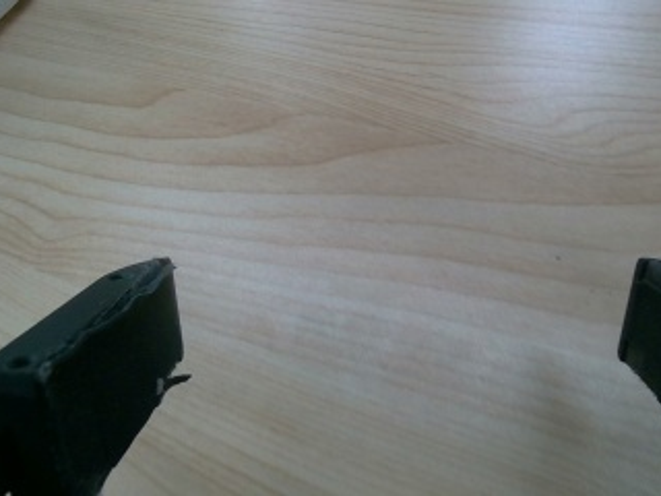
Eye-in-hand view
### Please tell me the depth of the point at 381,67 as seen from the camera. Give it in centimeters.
Roughly 17.3 centimeters.

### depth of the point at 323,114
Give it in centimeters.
I'd estimate 16.6 centimeters.

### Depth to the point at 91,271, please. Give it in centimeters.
It's 15.0 centimeters away.

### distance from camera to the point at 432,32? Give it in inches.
7.0 inches from the camera.

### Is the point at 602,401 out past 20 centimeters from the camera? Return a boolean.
False

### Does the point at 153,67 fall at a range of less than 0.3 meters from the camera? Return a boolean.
True

